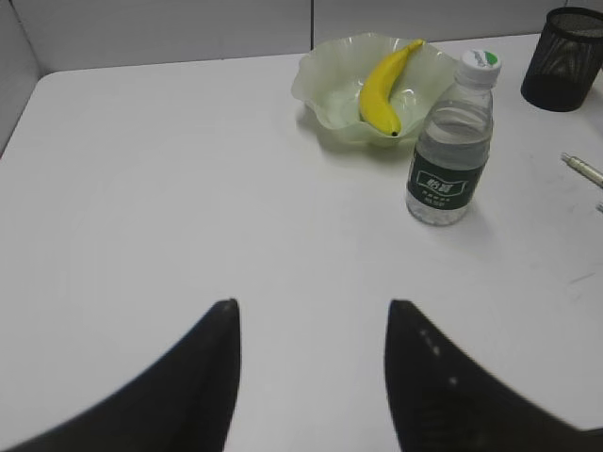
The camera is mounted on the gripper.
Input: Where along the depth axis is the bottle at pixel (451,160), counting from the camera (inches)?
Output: That's 15.8 inches.
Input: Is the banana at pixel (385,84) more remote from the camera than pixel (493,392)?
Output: yes
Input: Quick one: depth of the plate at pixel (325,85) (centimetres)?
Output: Close to 60.5 centimetres.
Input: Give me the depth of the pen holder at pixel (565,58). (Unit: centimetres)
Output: I'd estimate 55.1 centimetres.
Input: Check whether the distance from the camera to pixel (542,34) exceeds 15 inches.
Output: yes
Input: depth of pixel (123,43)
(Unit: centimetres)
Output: That's 65.5 centimetres.
